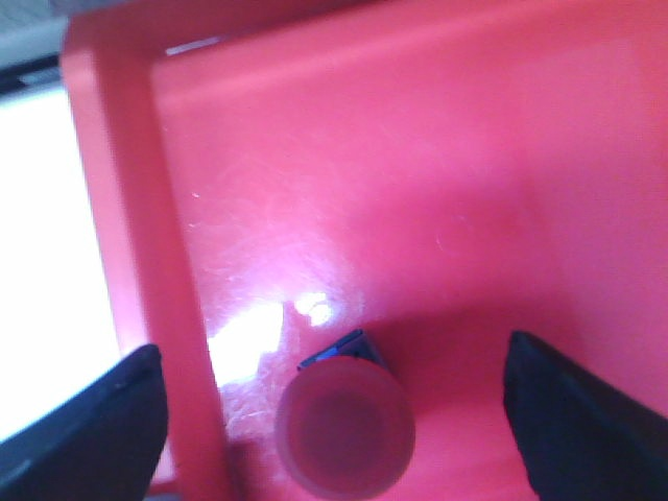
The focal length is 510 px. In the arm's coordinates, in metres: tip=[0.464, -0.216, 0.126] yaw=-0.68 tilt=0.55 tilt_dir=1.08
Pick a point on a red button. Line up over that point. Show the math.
Red button: at (346, 429)
Going straight down, the gripper lands at: (349, 371)
Gap right in the picture ≈ -0.001 m
Gap up in the picture ≈ -0.014 m
Picture right, in the arm's axes = (cos(yaw), sin(yaw)) = (cos(-0.68), sin(-0.68)) = (0.778, -0.629)
Picture up, in the arm's axes = (-sin(yaw), cos(yaw)) = (0.629, 0.778)
Move = gap right * picture right + gap up * picture up = -0.001 * (0.778, -0.629) + (-0.014) * (0.629, 0.778) = (-0.010, -0.010) m
New position = tip + move = (0.464, -0.216) + (-0.010, -0.010) = (0.454, -0.226) m
Length of the move = sqrt((-0.010)^2 + (-0.010)^2) = 0.014 m
Lined up already (within 0.02 m)? 0.014 < 0.02, so yes
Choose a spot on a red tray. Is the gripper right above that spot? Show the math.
Red tray: at (418, 189)
Going straight down, the gripper lands at: (349, 371)
Gap right in the picture ≈ 0.024 m
Gap up in the picture ≈ 0.069 m
Picture right, in the arm's axes = (cos(yaw), sin(yaw)) = (cos(-0.68), sin(-0.68)) = (0.778, -0.629)
Picture up, in the arm's axes = (-sin(yaw), cos(yaw)) = (0.629, 0.778)
Move = gap right * picture right + gap up * picture up = 0.024 * (0.778, -0.629) + 0.069 * (0.629, 0.778) = (0.062, 0.039) m
New position = tip + move = (0.464, -0.216) + (0.062, 0.039) = (0.526, -0.177) m
Length of the move = sqrt(0.062^2 + 0.039^2) = 0.073 m
Lined up (within 0.02 m)? 0.073 >= 0.02, so no
